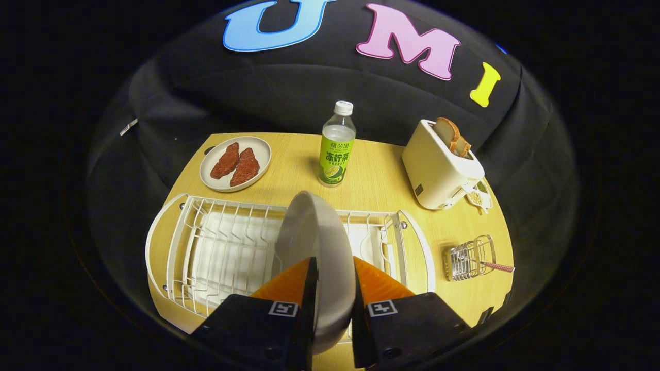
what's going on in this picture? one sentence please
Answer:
a gripper is holding a white dish over a dish rack on a wooden table, with a plate of food, a bottle, a toaster and a small wire basket around it.
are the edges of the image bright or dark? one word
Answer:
dark
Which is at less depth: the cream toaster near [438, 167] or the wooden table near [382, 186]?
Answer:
The cream toaster.
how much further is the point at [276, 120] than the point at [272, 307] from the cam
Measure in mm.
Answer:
430 mm.
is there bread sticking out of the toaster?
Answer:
yes, there's bread poking out of the top.
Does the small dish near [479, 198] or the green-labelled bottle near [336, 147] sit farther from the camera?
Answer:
The small dish.
